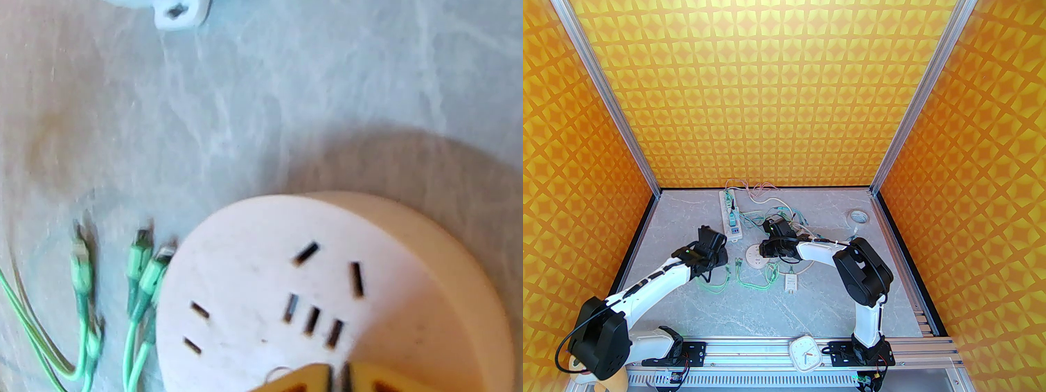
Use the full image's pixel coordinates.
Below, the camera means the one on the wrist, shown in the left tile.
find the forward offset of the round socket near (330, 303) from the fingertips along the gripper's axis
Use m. 0.01 m
